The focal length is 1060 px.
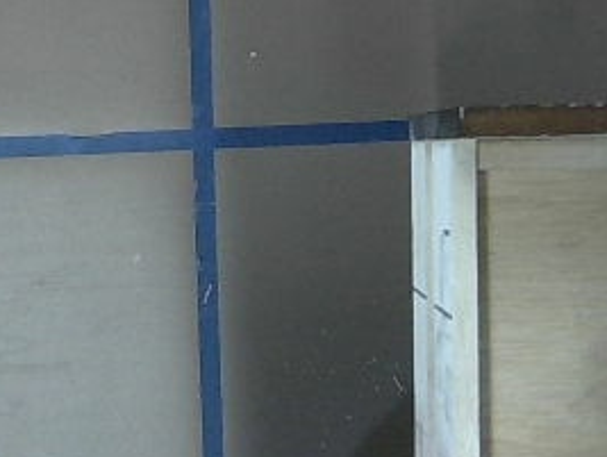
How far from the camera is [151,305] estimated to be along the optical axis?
504 mm

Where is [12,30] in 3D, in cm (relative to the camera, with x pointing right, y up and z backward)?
(-13.3, 9.1, -47.5)

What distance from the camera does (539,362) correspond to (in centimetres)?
39.9

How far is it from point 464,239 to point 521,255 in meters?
0.06

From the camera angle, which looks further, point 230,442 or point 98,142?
point 230,442

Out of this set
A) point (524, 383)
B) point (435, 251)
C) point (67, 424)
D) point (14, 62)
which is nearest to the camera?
point (435, 251)

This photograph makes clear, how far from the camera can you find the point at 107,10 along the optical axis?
18.82 inches

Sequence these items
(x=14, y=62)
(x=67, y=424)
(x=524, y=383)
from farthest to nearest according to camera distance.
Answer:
(x=67, y=424) → (x=14, y=62) → (x=524, y=383)

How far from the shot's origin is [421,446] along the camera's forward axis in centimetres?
40.3

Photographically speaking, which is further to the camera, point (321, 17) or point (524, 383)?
point (321, 17)

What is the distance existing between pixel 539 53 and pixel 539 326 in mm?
158

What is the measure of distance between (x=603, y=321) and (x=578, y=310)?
10mm

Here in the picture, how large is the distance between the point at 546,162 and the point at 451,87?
0.12 m

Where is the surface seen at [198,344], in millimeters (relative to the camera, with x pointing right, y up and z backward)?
(-50, -55, -510)

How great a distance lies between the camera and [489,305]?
0.40 m

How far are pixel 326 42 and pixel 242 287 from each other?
4.81 inches

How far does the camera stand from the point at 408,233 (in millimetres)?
510

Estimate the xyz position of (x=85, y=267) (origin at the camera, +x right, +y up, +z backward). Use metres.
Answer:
(-0.103, -0.018, -0.498)

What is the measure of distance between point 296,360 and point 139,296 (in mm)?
81

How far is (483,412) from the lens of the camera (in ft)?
1.31

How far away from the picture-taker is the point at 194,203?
49.8cm

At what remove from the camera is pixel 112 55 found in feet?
1.58

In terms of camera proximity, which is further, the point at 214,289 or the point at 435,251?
the point at 214,289
